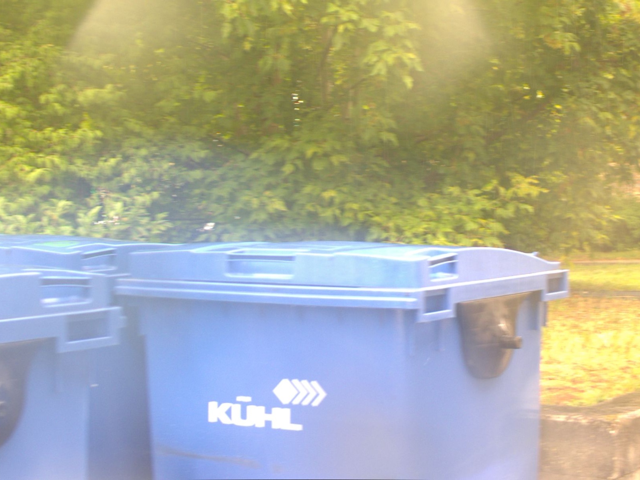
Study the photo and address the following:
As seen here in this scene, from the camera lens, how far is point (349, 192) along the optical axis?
8.93m

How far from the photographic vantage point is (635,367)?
646cm

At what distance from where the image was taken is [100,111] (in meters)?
8.40

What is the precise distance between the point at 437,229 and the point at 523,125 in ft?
6.89

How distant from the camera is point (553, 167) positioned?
398 inches

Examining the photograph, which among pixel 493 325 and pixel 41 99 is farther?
pixel 41 99

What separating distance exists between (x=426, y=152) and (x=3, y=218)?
3427 mm

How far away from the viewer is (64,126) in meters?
8.64

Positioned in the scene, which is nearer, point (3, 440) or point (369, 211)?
point (3, 440)

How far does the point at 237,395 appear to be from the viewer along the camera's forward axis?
438cm

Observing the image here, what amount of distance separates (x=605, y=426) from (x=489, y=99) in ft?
16.0

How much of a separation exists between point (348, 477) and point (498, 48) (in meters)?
5.92

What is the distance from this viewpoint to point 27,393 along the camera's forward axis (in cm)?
327

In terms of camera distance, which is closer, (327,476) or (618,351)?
(327,476)

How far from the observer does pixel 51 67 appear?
27.3 ft

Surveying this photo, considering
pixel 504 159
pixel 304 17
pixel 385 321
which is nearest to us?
pixel 385 321

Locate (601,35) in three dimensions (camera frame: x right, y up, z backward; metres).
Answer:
(2.00, 1.44, -9.76)

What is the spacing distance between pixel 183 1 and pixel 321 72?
51.8 inches

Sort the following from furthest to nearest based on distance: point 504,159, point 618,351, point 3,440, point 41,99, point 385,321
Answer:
point 504,159, point 41,99, point 618,351, point 385,321, point 3,440

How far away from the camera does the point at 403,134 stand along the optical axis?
995 cm

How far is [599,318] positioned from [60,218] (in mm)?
3643

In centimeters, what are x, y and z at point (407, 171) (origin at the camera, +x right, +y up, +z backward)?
(64, 50, -996)

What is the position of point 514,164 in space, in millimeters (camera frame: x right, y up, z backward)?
(1457, 566, -10316)
